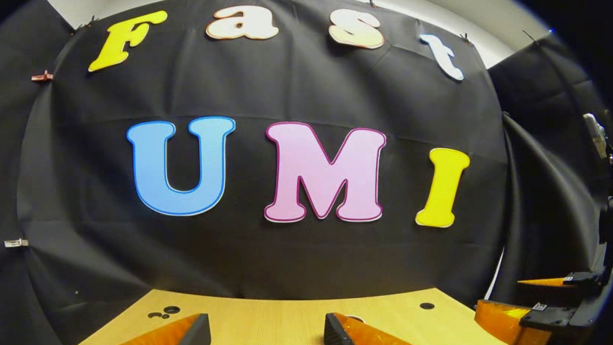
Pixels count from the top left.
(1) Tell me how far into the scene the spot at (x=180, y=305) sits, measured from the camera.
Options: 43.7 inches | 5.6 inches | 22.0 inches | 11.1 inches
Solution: 22.0 inches
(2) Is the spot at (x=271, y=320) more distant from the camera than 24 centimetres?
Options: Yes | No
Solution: Yes
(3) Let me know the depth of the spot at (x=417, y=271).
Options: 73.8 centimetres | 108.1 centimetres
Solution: 73.8 centimetres
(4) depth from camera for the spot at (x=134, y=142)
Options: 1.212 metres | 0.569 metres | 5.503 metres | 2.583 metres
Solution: 0.569 metres
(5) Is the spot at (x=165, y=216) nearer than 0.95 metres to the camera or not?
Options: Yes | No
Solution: Yes
